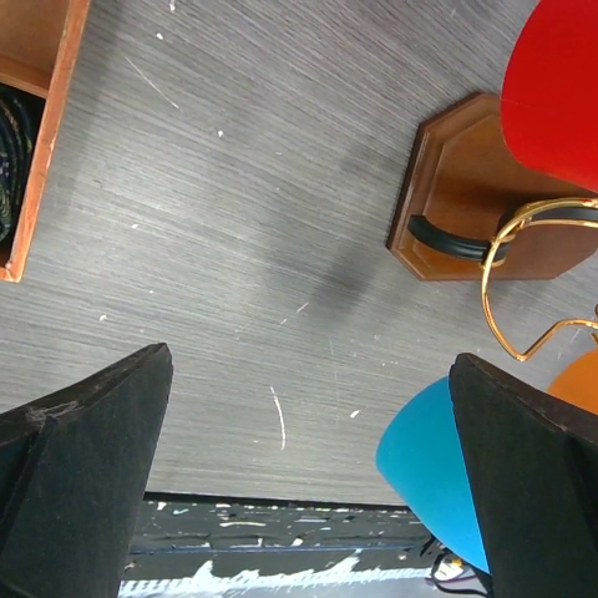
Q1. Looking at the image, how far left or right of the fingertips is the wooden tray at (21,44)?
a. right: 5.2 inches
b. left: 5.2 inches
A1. b

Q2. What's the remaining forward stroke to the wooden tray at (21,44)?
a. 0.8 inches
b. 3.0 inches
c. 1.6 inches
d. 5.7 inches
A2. d

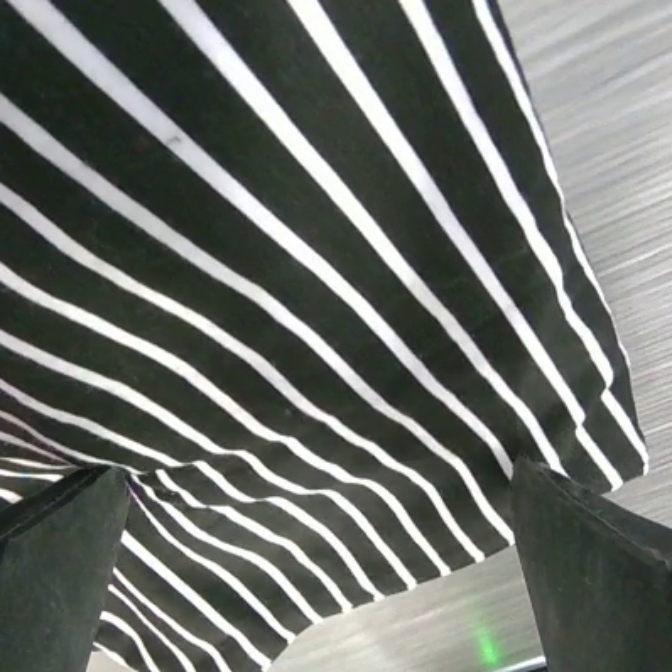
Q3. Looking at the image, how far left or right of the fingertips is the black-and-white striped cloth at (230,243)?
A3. left: 0.6 inches

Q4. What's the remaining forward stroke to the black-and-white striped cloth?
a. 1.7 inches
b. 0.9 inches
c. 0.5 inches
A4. c

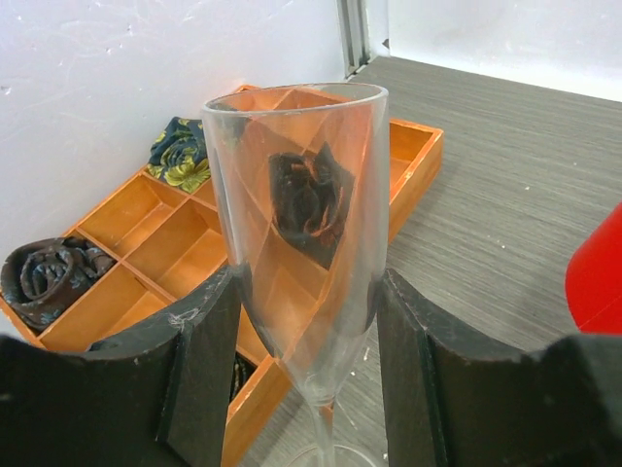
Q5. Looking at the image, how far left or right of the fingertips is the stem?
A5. right: 0.5 inches

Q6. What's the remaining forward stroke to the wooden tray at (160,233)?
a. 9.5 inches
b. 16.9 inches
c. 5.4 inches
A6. c

